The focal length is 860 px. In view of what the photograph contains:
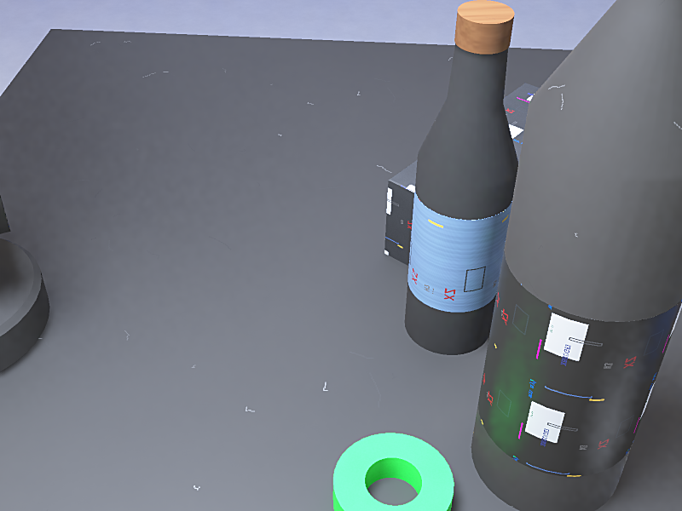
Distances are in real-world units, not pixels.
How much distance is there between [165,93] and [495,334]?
51.8 centimetres

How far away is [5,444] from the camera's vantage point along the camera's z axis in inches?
20.52

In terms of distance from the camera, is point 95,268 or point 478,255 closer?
point 478,255

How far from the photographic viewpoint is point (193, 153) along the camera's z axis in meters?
0.768

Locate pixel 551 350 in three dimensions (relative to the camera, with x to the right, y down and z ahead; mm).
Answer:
(100, 45, 408)

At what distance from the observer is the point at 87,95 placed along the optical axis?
0.845 metres

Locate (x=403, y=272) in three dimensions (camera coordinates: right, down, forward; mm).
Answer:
(47, 12, 647)

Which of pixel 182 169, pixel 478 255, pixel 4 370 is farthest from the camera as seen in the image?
pixel 182 169

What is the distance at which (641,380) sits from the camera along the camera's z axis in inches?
16.53

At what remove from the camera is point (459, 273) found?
21.05 inches

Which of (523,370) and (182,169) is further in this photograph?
(182,169)

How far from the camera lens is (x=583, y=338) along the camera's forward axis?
395 mm

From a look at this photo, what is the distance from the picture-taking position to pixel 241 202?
0.713 meters

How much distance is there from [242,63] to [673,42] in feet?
2.064

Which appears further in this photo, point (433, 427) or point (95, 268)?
point (95, 268)

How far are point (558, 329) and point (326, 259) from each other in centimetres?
28.4

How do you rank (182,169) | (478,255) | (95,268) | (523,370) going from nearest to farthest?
(523,370), (478,255), (95,268), (182,169)

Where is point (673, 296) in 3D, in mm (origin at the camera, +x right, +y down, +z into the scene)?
(149, 19, 387)

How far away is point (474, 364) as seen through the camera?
0.576m

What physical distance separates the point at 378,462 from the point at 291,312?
6.04 inches

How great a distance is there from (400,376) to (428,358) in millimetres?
25

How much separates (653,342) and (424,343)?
0.203 metres

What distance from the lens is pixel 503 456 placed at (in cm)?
47.4
